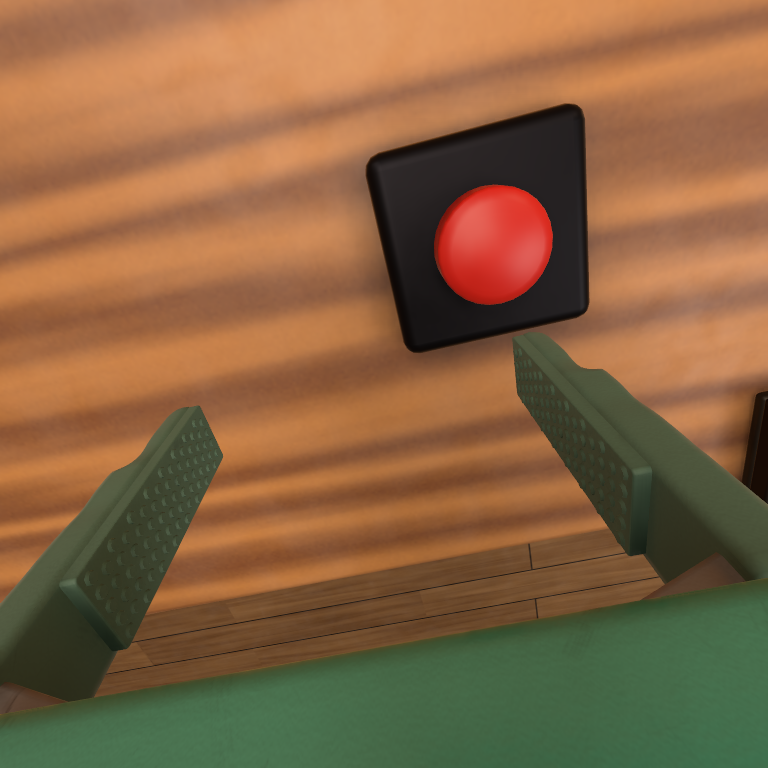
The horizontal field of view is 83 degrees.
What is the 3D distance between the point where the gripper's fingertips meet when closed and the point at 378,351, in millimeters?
107

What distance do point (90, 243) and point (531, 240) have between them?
0.218m

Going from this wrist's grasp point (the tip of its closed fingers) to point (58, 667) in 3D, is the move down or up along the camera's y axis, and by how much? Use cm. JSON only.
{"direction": "down", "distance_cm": 4.6}

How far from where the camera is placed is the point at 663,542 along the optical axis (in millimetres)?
77

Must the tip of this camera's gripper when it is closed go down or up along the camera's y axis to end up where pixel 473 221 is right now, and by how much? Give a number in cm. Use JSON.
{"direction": "up", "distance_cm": 7.5}

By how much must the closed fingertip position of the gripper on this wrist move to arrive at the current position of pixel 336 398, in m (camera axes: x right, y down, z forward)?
(-0.021, 0.003, 0.117)

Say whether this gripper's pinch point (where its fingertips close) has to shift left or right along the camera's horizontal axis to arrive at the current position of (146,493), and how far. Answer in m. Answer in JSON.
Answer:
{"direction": "left", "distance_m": 0.051}

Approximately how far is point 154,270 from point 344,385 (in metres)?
0.119

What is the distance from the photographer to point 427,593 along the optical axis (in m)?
1.419

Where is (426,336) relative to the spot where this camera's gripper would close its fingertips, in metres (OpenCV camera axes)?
(0.030, -0.030, 0.080)

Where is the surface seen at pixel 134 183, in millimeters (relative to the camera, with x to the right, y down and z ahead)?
(-121, -97, 209)

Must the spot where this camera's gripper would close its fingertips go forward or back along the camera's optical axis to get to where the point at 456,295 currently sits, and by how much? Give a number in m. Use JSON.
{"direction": "forward", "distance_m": 0.071}

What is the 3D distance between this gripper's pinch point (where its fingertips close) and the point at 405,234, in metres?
0.097

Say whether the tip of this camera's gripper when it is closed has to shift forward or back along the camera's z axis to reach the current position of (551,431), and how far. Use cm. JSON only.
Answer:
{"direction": "back", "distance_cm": 3.0}

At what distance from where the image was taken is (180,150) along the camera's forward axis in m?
0.204

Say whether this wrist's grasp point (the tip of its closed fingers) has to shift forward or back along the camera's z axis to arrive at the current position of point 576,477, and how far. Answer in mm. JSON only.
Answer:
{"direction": "back", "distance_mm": 40}

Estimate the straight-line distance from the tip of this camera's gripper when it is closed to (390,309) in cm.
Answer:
10.5

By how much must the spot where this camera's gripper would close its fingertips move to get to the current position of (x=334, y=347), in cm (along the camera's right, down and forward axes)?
(-2.0, -2.6, 10.3)

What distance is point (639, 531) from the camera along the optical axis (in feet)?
0.269

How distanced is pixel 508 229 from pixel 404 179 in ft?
0.169
